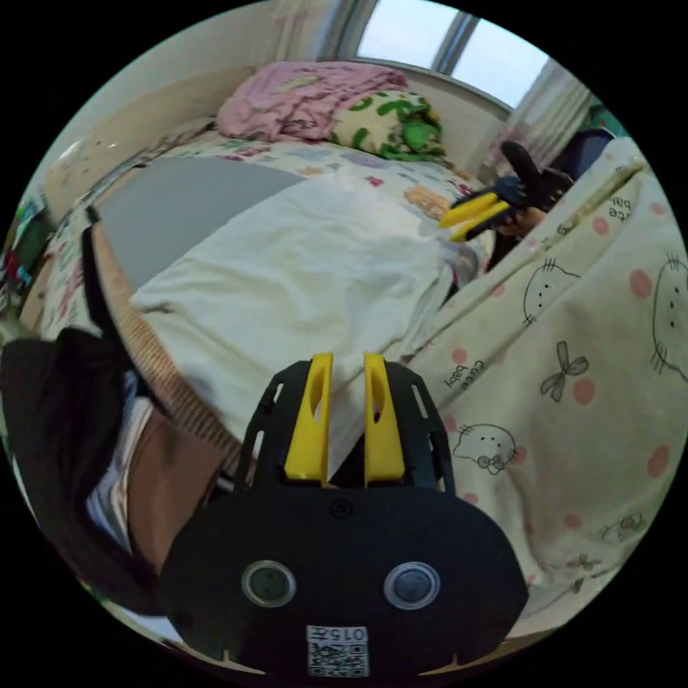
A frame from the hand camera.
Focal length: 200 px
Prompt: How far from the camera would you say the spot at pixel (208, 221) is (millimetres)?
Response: ~332 millimetres.

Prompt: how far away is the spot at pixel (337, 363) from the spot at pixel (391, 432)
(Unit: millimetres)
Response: ~204 millimetres.

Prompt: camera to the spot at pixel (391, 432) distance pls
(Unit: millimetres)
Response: ~74 millimetres.

